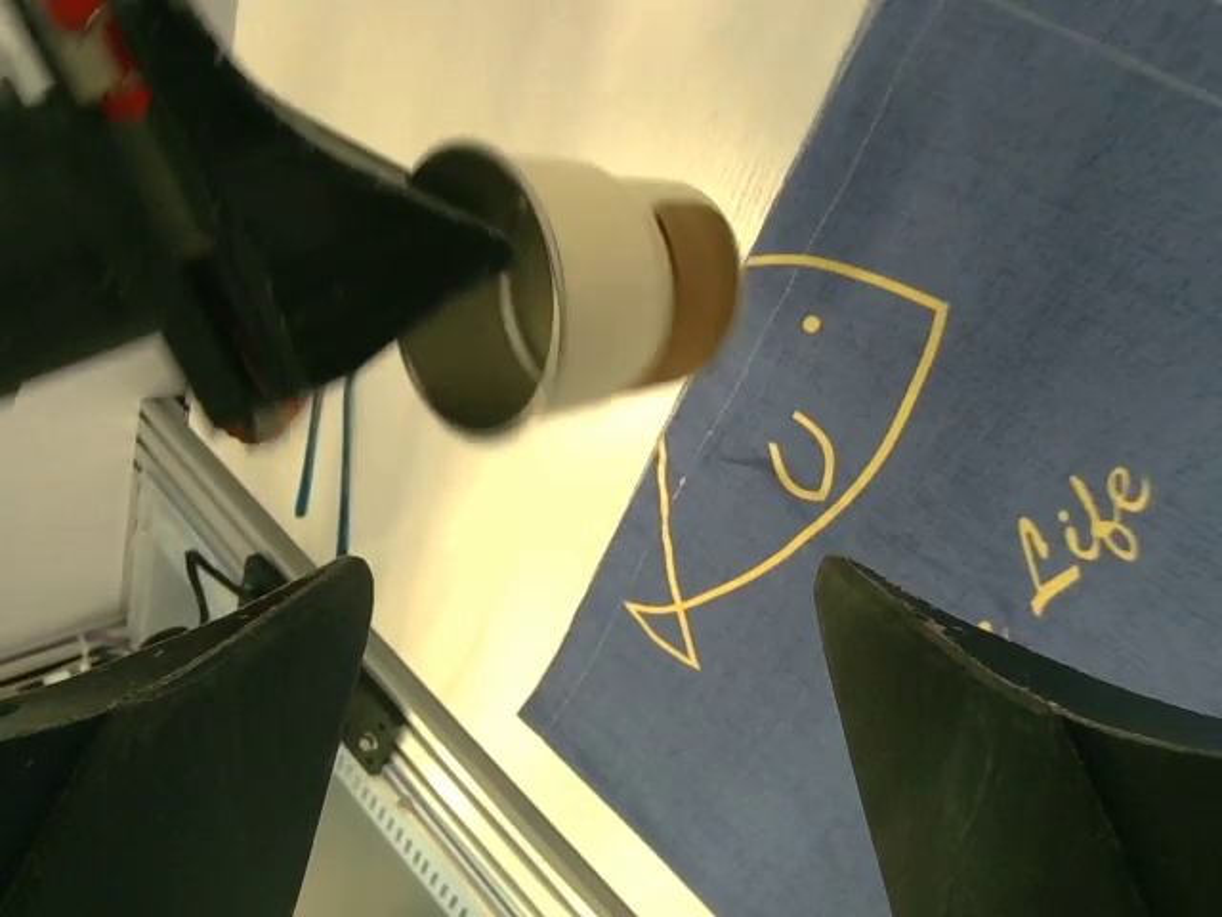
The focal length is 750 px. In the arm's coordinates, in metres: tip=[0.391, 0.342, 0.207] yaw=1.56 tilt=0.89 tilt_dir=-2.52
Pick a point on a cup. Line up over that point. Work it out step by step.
Cup: at (590, 287)
Going straight down, the gripper lands at: (865, 447)
Gap right in the image: about -0.026 m
Gap up in the image: about 0.056 m
Image right, in the arm's axes = (cos(yaw), sin(yaw)) = (cos(1.56), sin(1.56)) = (0.011, 1.000)
Image up, in the arm's axes = (-sin(yaw), cos(yaw)) = (-1.000, 0.011)
Move = gap right * image right + gap up * image up = -0.026 * (0.011, 1.000) + 0.056 * (-1.000, 0.011) = (-0.056, -0.025) m
Goal = tip + move = (0.391, 0.342) + (-0.056, -0.025) = (0.335, 0.317) m
Length of the move = sqrt((-0.056)^2 + (-0.025)^2) = 0.061 m
Lined up before the move (within 0.02 m)? 0.061 >= 0.02, so no
